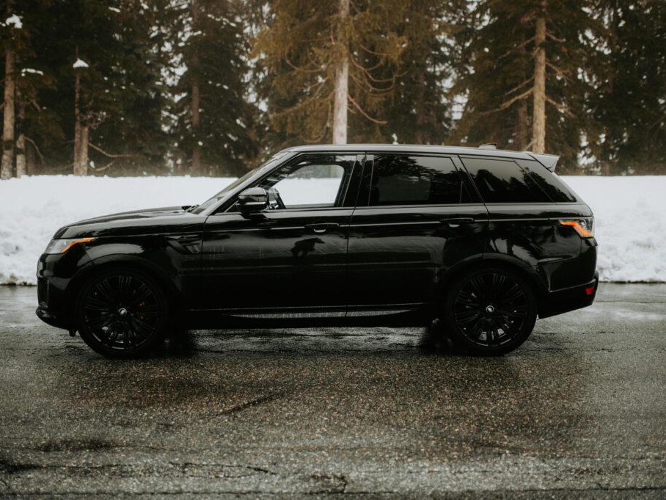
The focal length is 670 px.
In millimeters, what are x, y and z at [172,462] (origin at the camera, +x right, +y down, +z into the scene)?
(-853, 1124, 3578)

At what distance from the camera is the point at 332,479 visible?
3375 millimetres

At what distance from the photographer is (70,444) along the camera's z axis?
3.83 meters

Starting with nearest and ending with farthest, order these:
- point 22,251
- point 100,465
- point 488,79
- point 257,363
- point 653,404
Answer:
point 100,465
point 653,404
point 257,363
point 22,251
point 488,79

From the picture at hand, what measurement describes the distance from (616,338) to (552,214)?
1611mm

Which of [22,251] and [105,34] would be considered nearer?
[22,251]

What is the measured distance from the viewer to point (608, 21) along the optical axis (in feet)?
126

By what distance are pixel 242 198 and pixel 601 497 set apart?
142 inches

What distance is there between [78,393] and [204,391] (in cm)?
88

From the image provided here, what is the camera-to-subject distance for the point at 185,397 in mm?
4771

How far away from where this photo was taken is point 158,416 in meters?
4.35

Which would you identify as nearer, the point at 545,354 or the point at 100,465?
the point at 100,465

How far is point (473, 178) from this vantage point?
6.10m

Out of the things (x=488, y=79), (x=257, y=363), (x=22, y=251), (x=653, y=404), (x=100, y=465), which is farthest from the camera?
(x=488, y=79)

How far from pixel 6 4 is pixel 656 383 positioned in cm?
3048

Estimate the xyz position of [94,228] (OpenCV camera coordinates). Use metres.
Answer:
(-2.06, -0.18, 5.82)

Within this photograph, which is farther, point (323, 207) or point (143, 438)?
point (323, 207)

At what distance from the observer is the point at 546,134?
3462 cm

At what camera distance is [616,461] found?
3.60 m

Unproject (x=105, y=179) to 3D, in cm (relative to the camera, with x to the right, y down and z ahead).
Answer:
(-761, -236, 2265)

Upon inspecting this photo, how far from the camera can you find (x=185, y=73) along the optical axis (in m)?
40.5

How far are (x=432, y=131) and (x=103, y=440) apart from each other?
37.6 metres

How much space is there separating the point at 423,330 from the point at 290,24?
2098 cm
